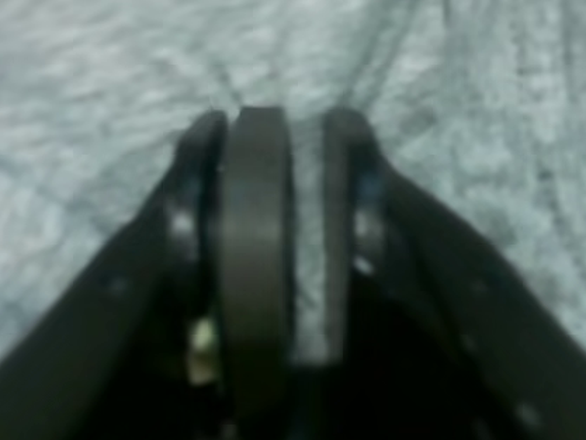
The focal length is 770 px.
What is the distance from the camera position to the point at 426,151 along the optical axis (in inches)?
4.61

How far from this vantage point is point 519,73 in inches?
4.64

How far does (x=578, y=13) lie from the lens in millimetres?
118

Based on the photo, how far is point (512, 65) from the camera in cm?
11.8

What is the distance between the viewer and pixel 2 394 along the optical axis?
0.224ft

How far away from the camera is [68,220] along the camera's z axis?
11.4cm

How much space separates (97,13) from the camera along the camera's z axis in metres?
0.121

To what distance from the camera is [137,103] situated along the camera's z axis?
0.387 ft

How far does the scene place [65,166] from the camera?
0.379 feet
